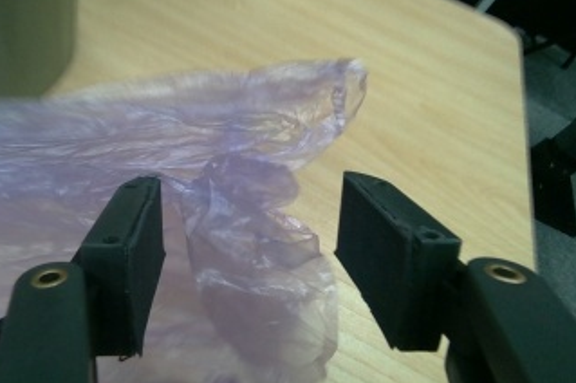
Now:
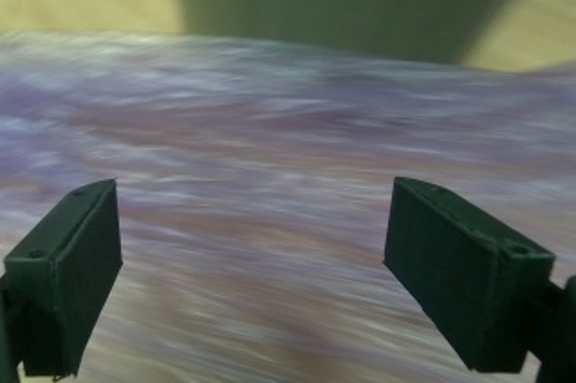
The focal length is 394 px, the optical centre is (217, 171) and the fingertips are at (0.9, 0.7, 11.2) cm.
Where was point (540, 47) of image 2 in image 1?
[129, 52]
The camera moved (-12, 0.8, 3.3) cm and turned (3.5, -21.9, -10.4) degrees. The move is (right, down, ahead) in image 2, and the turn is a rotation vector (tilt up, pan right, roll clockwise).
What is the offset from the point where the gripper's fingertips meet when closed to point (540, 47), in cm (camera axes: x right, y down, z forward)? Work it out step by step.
In image 1: (129, 52)
Lens distortion: small
Without the rotation = (129, 52) rotated by (-3.5, 21.9, 10.4) degrees = (301, 78)
Parallax in x = 301 - 540 = -239 px
Pixels from centre = 301 - 217 = 84 px
Depth = (focal length * move right - pixels from centre * move ahead) / parallax = (394 * (-12) - 84 * 3.3) / (-239) = (-4728 - 277.2) / (-239) = -5005.2 / (-239) = 20.9 cm
Right of the camera ~ 17.3 cm
Down from the camera ~ -6.7 cm
Offset = (right, down, depth) - fingertips = (17.3, -6.7, 20.9) - (0.9, 0.7, 11.2) = (16.4, -7.4, 9.7) cm
Would the fingertips close on that exact spot? no
